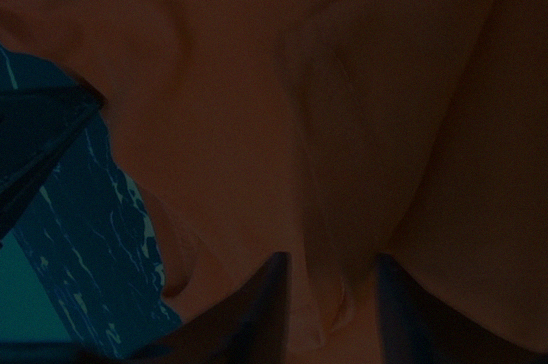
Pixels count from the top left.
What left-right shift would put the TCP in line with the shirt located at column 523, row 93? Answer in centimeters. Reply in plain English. For the shirt located at column 523, row 93: 4.6 cm to the right.
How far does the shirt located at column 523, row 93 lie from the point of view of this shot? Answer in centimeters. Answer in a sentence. It's roughly 10.9 cm from the lens.
